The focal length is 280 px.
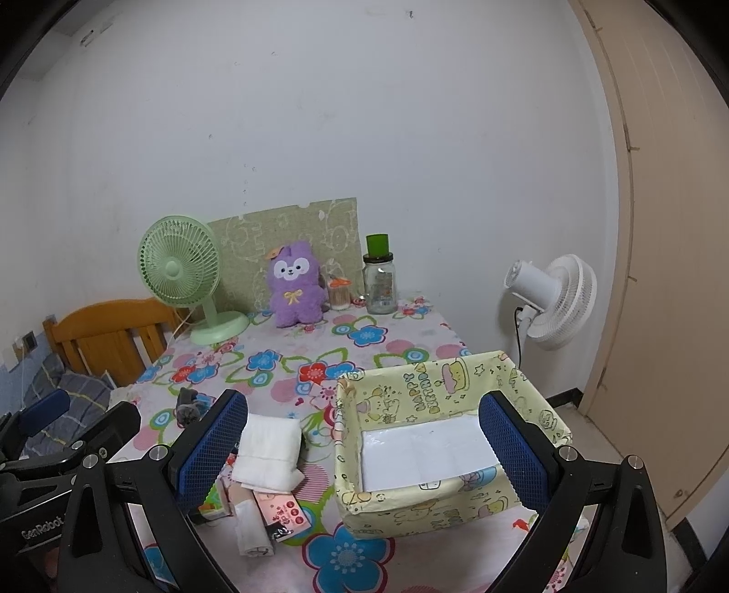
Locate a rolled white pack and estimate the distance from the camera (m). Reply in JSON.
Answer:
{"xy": [251, 525], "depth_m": 0.203}

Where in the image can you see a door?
(661, 228)

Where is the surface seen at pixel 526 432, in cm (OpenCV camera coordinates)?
(5.4, 3.9, 7.4)

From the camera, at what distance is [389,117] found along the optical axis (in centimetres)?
62.7

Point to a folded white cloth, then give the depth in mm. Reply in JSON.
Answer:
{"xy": [269, 449], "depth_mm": 265}

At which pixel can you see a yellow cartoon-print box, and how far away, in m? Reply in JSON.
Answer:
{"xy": [447, 438], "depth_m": 0.301}

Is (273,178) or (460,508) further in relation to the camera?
(273,178)

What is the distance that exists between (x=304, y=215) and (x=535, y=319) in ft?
2.348

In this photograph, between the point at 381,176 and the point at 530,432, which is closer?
the point at 530,432

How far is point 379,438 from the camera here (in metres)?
0.311

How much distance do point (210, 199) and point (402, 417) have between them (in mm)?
739

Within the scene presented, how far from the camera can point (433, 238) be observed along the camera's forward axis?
30.22 inches

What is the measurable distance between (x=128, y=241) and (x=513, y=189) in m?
1.253

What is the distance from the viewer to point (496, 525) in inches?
7.39

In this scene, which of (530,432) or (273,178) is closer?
(530,432)

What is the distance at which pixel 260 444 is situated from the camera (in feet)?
0.883

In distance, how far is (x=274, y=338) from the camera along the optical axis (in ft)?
2.036

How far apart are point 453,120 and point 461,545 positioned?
2.968 feet

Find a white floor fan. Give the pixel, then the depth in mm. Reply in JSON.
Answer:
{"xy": [554, 299], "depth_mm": 645}

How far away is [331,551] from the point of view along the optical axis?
0.192m

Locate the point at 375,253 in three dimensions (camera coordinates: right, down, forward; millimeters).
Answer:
(30, -136, 637)

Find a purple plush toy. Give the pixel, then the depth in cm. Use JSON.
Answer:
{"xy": [294, 285], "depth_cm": 66.2}

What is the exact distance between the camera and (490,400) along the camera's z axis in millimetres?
97
